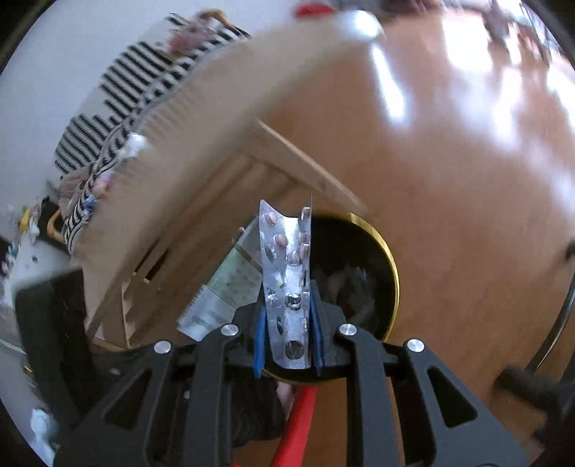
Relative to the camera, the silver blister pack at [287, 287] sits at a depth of 0.099 m.
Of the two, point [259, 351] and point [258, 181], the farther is point [258, 181].
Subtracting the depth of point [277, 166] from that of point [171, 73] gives 0.441 m.
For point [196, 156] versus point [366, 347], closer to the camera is point [366, 347].
